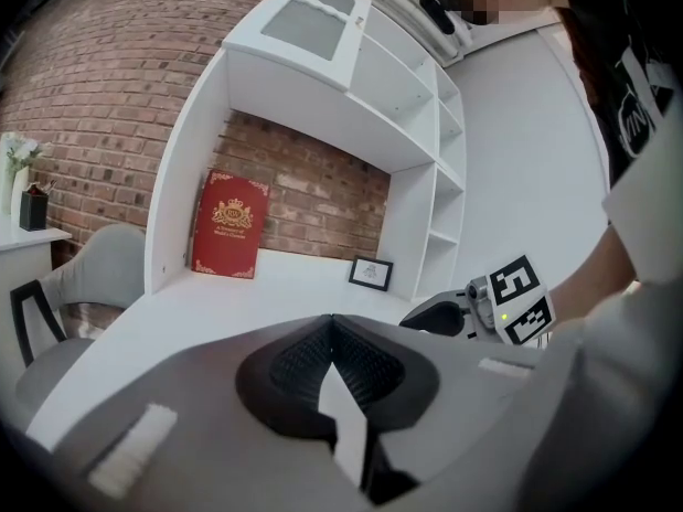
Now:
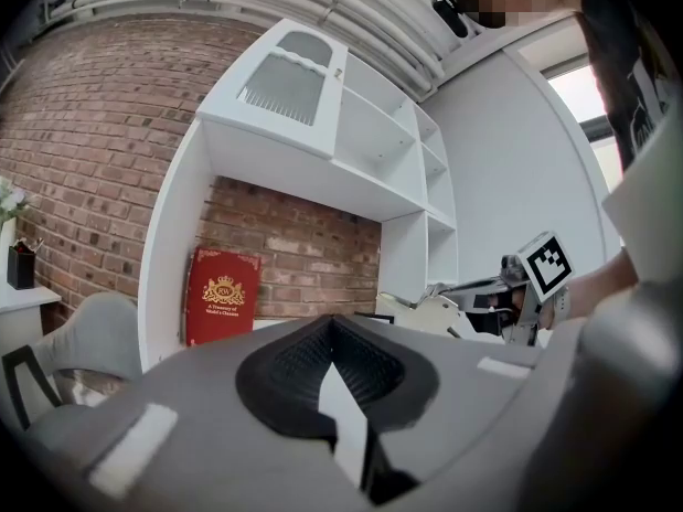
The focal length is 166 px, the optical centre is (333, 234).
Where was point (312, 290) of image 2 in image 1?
[317, 230]
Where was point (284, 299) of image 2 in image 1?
[289, 235]
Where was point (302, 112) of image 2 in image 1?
[322, 50]
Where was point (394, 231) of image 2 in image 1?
[402, 182]
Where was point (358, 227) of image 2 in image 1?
[367, 176]
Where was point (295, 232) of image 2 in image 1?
[305, 171]
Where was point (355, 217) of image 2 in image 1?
[366, 165]
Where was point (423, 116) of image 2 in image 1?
[444, 77]
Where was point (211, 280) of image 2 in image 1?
[221, 202]
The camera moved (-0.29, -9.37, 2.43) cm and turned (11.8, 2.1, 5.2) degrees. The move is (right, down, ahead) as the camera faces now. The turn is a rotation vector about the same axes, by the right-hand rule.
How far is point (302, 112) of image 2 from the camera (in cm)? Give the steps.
Same point in image 1: (322, 50)
Lens distortion: too large to triangulate
Estimated depth ≈ 33.7 cm
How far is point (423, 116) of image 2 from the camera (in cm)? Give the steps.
Same point in image 1: (444, 77)
Lens distortion: too large to triangulate
Estimated depth ≈ 77.6 cm
